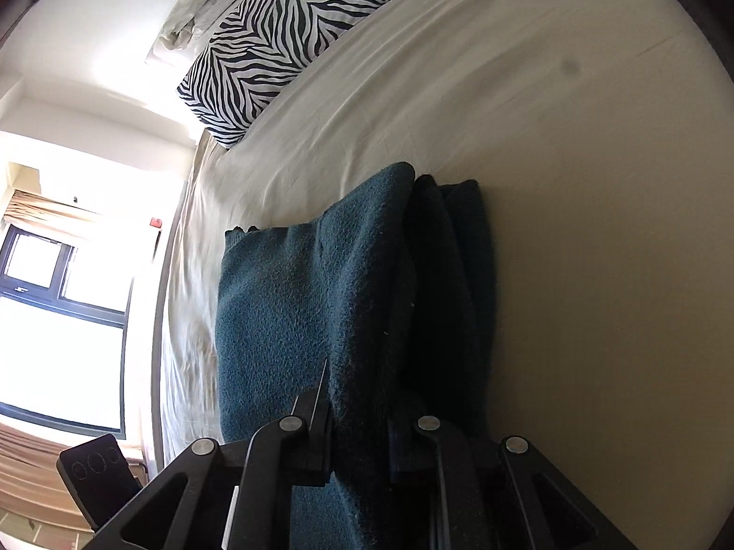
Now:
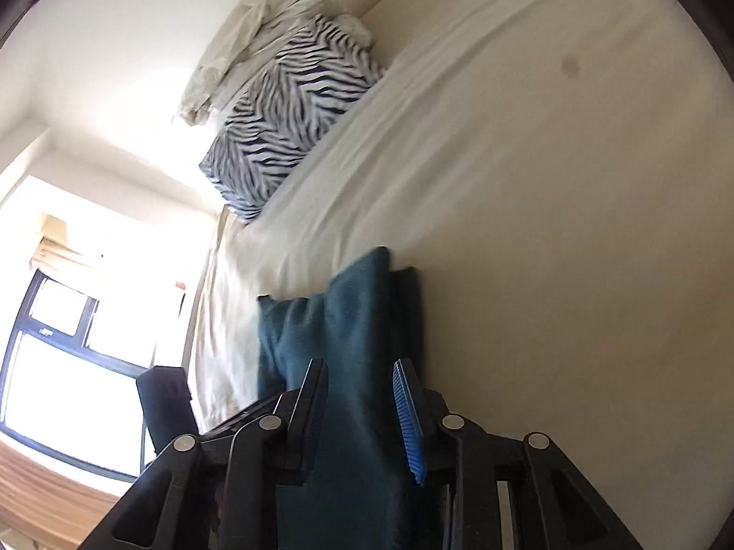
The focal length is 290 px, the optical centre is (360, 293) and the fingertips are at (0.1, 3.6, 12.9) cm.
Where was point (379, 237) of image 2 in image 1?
[413, 146]
